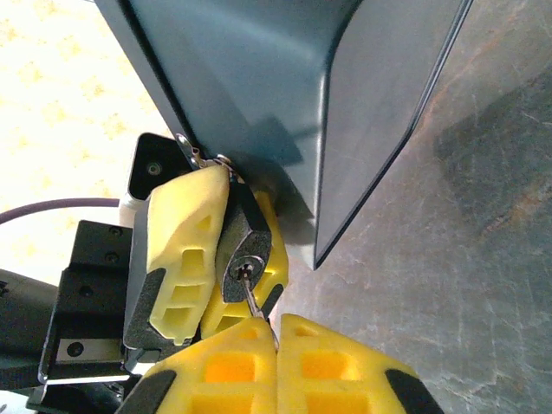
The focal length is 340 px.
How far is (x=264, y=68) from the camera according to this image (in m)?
0.076

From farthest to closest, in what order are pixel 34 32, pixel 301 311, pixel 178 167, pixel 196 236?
1. pixel 34 32
2. pixel 301 311
3. pixel 178 167
4. pixel 196 236

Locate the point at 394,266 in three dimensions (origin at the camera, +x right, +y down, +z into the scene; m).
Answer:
(0.086, 0.043, 0.244)

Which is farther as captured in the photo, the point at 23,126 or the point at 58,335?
the point at 23,126

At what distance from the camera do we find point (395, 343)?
224mm

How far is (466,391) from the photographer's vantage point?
0.156 meters

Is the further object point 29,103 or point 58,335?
point 29,103

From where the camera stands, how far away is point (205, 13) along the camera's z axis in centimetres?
7.4

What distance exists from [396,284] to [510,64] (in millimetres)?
148

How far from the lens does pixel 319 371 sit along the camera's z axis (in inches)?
2.88

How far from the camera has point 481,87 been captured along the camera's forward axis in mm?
185

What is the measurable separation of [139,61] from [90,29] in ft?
2.516

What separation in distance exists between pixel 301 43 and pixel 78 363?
0.480ft

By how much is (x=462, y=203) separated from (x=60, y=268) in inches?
30.12

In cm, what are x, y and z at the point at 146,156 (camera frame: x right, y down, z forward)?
(-7.4, -2.9, 19.2)

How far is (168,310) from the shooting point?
0.402 ft

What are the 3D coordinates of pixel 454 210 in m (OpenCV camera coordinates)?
(0.101, 0.002, 0.189)

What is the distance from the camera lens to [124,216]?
19.1 centimetres

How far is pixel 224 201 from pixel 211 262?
2.2 cm

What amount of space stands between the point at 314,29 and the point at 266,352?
65mm

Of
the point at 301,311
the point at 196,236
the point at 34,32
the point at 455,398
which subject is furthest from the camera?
the point at 34,32

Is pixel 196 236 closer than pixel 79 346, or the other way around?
pixel 196 236

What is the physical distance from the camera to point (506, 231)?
0.150 m
